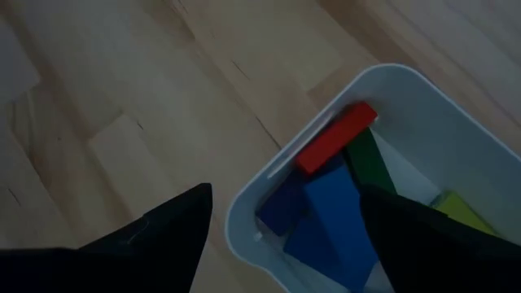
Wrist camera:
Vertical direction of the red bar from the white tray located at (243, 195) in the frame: up
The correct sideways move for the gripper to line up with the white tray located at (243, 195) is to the left.
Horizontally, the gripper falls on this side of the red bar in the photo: left
